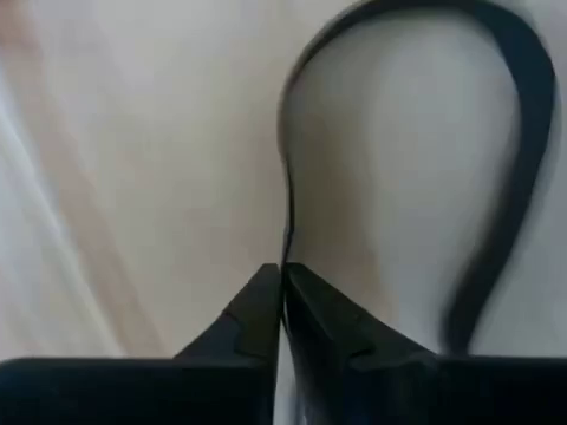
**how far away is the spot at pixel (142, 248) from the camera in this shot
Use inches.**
roughly 4.5 inches

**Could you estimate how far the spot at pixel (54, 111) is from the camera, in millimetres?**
roughly 108 millimetres

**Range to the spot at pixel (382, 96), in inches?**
roughly 4.3 inches

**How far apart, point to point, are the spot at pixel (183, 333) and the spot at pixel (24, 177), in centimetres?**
roughly 7.0 centimetres

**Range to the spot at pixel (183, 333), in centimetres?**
roughly 12.0 centimetres

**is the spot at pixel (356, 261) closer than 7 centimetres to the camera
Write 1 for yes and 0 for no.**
0

